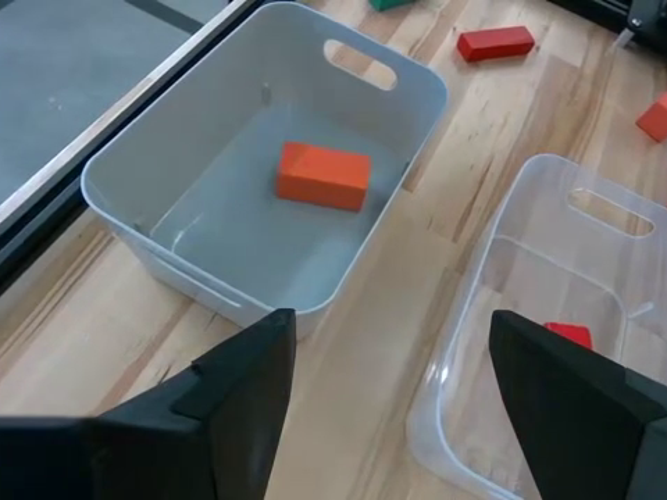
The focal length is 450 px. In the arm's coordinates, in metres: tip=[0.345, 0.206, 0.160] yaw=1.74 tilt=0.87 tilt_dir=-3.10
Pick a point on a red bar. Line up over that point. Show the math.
Red bar: at (495, 43)
Going straight down, the gripper lands at: (331, 433)
Gap right in the image ≈ 0.145 m
Gap up in the image ≈ 0.356 m
Image right, in the arm's axes = (cos(yaw), sin(yaw)) = (cos(1.74), sin(1.74)) = (-0.168, 0.986)
Image up, in the arm's axes = (-sin(yaw), cos(yaw)) = (-0.986, -0.168)
Move = gap right · image right + gap up · image up = 0.145 · (-0.168, 0.986) + 0.356 · (-0.986, -0.168) = (-0.375, 0.083) m
Target = tip + move = (0.345, 0.206) + (-0.375, 0.083) = (-0.030, 0.289) m
Distance to move = √((-0.375)² + 0.083²) = 0.384 m
Already lined up (within 0.02 m)? 0.384 ≥ 0.02, so no
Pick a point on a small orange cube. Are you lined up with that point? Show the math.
Small orange cube: at (664, 114)
Going straight down, the gripper lands at: (331, 433)
Gap right in the image ≈ 0.302 m
Gap up in the image ≈ 0.284 m
Image right, in the arm's axes = (cos(yaw), sin(yaw)) = (cos(1.74), sin(1.74)) = (-0.168, 0.986)
Image up, in the arm's axes = (-sin(yaw), cos(yaw)) = (-0.986, -0.168)
Move = gap right · image right + gap up · image up = 0.302 · (-0.168, 0.986) + 0.284 · (-0.986, -0.168) = (-0.331, 0.250) m
Target = tip + move = (0.345, 0.206) + (-0.331, 0.250) = (0.014, 0.456) m
Distance to move = √((-0.331)² + 0.250²) = 0.415 m
Lined up (within 0.02 m)? 0.415 ≥ 0.02, so no
